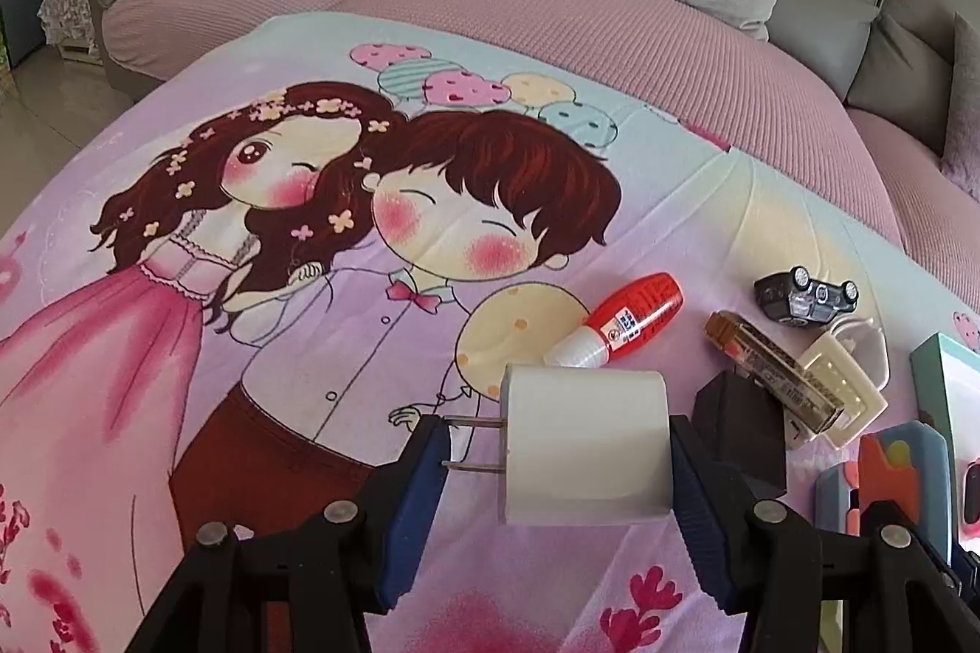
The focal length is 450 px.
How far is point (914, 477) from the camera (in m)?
0.121
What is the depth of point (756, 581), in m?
0.061
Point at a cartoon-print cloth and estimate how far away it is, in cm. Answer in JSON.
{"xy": [529, 642], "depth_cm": 13.0}
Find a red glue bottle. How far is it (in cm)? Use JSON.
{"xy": [635, 312], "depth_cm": 20.2}
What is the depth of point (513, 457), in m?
0.102
